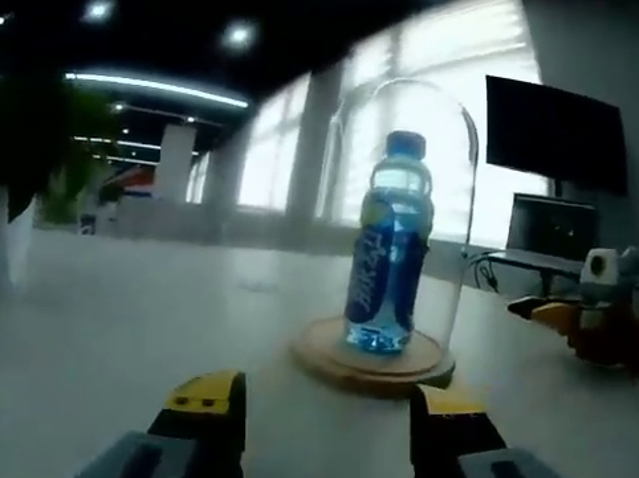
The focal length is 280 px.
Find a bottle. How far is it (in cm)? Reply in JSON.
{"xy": [397, 217], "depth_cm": 23.7}
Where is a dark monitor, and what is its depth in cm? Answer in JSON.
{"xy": [564, 137], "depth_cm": 71.2}
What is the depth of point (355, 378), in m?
0.207
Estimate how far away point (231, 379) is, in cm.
10.0
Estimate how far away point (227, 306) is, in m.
0.369
